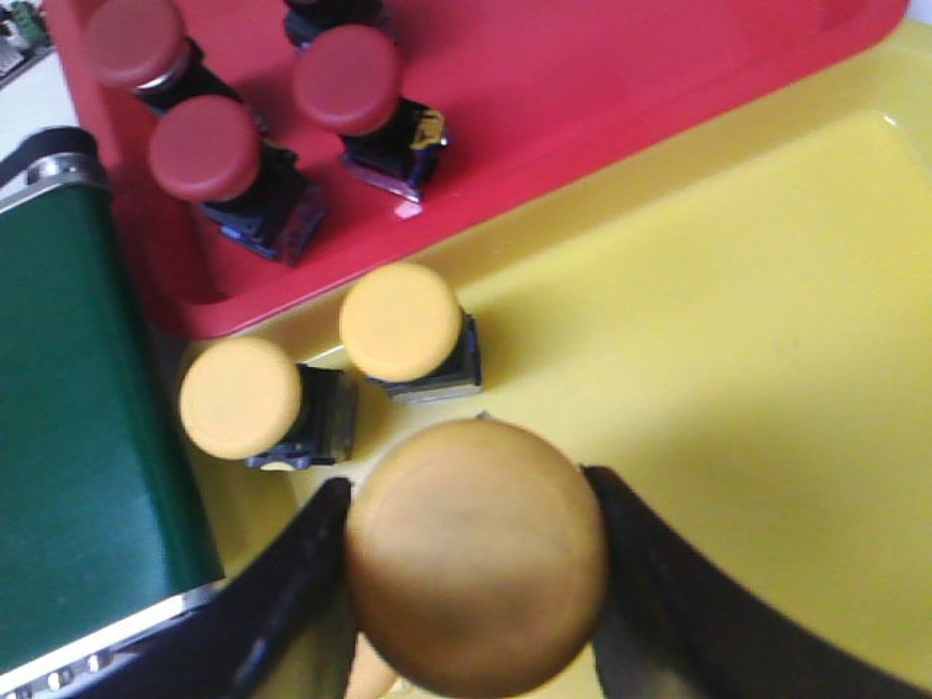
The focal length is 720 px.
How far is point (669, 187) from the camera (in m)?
0.29
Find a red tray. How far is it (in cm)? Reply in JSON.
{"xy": [555, 88], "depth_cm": 31.3}
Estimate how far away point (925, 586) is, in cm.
25.0
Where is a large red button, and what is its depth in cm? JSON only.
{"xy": [347, 76], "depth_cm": 24.1}
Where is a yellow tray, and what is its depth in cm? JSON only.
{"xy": [704, 316], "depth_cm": 28.4}
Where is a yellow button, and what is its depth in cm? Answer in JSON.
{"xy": [241, 389], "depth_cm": 22.2}
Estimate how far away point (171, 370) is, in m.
0.28
